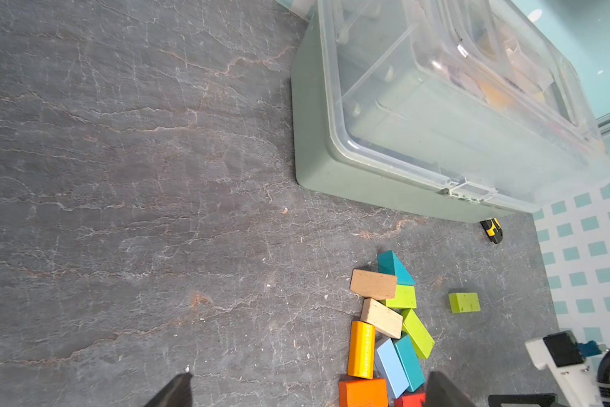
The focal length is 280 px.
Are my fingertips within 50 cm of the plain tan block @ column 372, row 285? yes
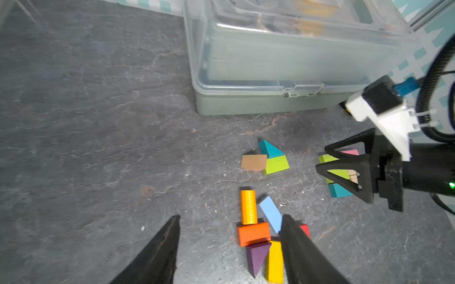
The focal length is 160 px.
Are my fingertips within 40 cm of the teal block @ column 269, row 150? yes
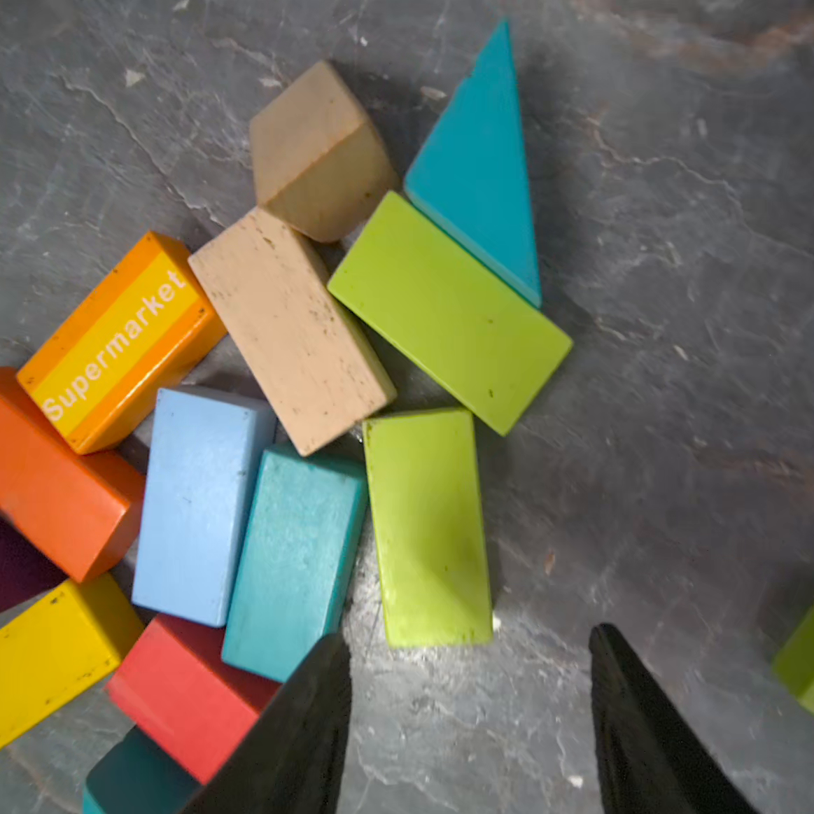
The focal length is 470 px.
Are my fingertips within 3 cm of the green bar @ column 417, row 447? no
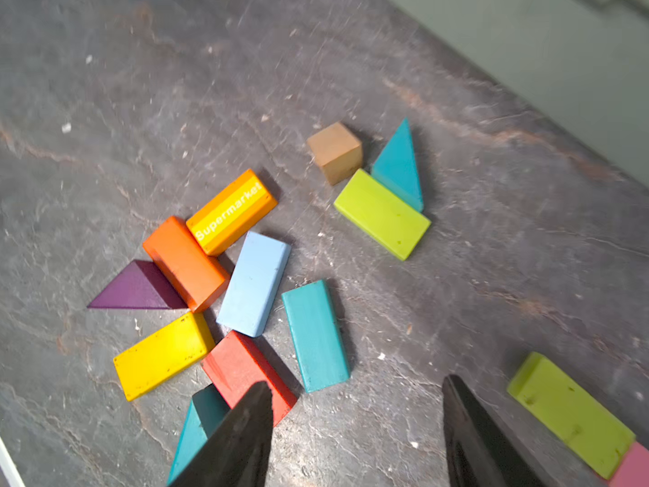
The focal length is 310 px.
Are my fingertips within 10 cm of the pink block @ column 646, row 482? no
